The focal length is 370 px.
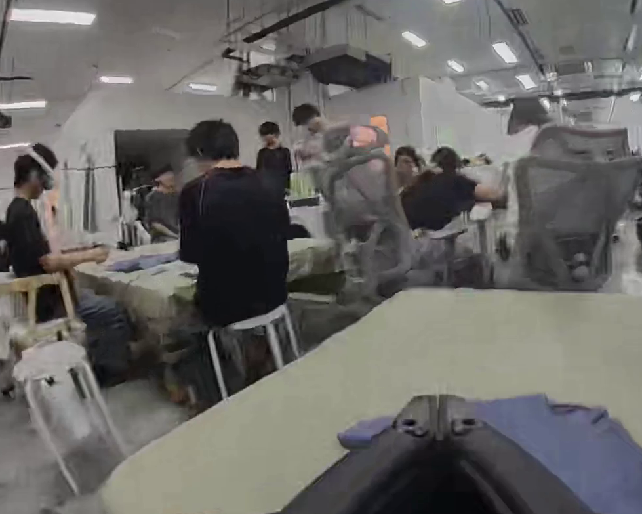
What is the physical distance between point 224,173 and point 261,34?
221.19 inches

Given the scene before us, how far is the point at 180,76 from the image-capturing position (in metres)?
6.43

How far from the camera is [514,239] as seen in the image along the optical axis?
1.18 m

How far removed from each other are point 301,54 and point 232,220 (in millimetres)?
6902

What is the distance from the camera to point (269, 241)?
1.35 meters

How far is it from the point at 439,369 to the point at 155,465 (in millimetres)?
594

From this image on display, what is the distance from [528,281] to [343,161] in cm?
87.2

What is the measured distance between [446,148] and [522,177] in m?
1.06

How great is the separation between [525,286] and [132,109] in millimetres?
6722

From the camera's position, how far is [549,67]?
607.2 cm

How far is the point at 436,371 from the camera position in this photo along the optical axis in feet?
2.42

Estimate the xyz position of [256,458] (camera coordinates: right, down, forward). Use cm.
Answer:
(-12.3, 32.4, 56.4)

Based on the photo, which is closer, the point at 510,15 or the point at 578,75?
the point at 510,15

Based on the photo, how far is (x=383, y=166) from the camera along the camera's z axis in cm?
144.6

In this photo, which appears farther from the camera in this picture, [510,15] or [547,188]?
[510,15]

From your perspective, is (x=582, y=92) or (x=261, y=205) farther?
(x=582, y=92)

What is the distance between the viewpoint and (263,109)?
7.44 m

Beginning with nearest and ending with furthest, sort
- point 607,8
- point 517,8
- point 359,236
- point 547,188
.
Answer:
point 547,188 → point 359,236 → point 607,8 → point 517,8

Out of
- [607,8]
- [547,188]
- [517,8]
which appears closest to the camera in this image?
[547,188]

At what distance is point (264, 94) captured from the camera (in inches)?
293.57

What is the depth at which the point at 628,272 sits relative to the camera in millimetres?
2291

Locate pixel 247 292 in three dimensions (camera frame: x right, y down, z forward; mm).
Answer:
(-263, 124, 1324)

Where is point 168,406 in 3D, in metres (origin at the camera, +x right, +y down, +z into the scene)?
(-0.774, 0.701, 1.667)
